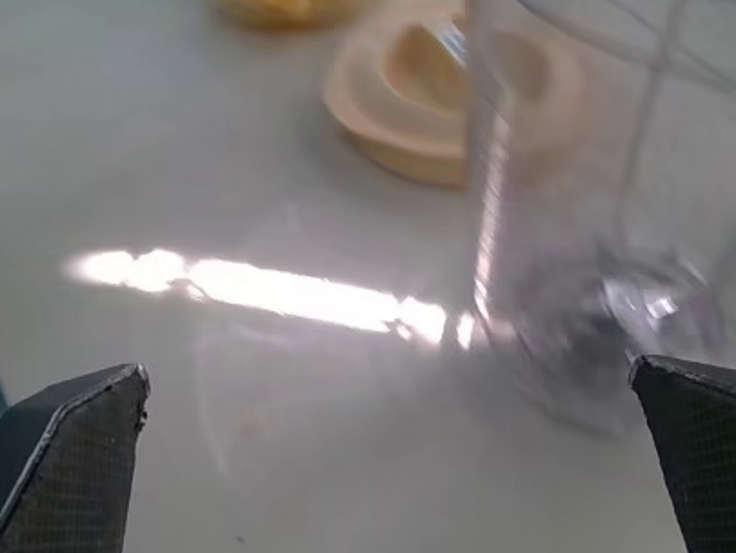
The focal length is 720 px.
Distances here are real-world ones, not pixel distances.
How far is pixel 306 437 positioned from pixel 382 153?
145mm

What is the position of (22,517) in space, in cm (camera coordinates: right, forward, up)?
(-3.0, 5.9, -2.1)

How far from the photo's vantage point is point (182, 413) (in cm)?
27.4

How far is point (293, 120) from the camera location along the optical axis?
1.248ft

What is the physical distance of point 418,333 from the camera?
0.292 metres

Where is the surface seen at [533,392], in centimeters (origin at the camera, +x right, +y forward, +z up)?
(6.2, 27.0, -4.4)

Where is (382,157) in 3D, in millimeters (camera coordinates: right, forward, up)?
(7, 347, 56)

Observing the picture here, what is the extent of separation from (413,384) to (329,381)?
33mm

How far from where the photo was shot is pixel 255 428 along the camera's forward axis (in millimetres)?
268

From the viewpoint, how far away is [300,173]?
0.356 metres

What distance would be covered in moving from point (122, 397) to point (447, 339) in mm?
212

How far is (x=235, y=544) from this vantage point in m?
0.238

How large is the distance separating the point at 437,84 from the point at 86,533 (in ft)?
1.047

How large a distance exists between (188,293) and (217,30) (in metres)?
0.197

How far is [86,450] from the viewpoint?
7.4 centimetres

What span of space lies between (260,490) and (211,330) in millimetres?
77

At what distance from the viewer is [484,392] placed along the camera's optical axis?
0.894ft

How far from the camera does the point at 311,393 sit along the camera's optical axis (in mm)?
277
